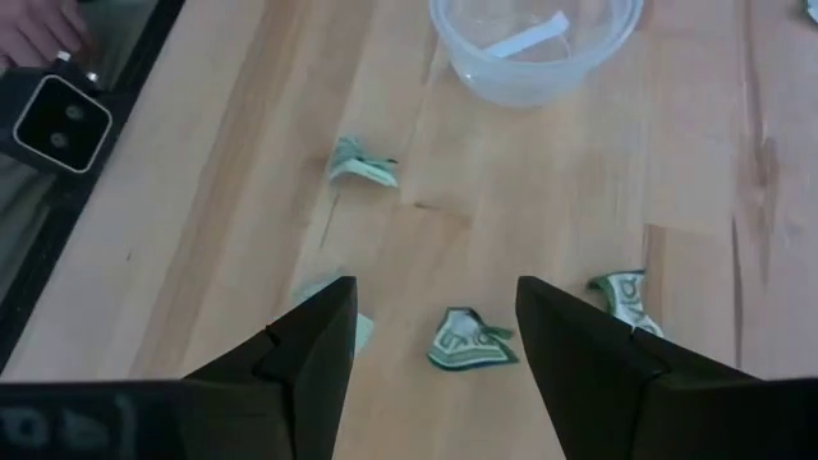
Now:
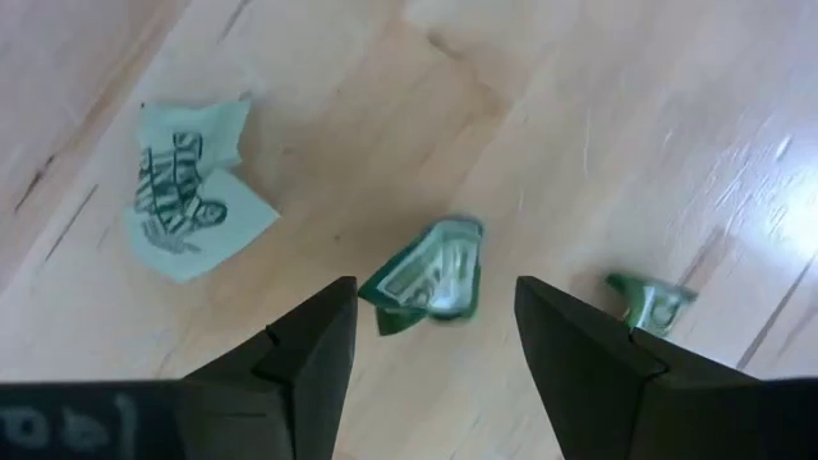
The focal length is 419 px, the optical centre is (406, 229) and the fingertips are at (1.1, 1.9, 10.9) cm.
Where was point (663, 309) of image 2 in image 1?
[626, 285]
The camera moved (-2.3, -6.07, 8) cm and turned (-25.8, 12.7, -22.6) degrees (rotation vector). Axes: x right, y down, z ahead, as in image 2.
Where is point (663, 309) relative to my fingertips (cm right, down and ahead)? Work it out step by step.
Same point in image 1: (626, 285)
Lens distortion: small
With the camera's turn undone = (626, 285) rotated by (25.8, -12.7, 22.6) degrees = (521, 158)
Disparity in y = 158 - 309 = -151 px
Pixels from centre = 158 - 229 = -71 px
Depth = (focal length * move down - pixels from centre * move ahead) / disparity = (419 * (-6.07) - (-71) * 8) / (-151) = (-2543.33 - (-568)) / (-151) = -1975.33 / (-151) = 13.1 cm
Right of the camera = (x - centre x) * depth / focal length = (663 - 406) * 13.1 / 419 = 8.0 cm
Down from the camera = (y - centre y) * depth / focal length = (309 - 229) * 13.1 / 419 = 2.5 cm
Offset = (right, down, depth) - fingertips = (8.0, 2.5, 13.1) - (1.1, 1.9, 10.9) = (6.9, 0.6, 2.2) cm
Would the fingertips close on that exact spot? no
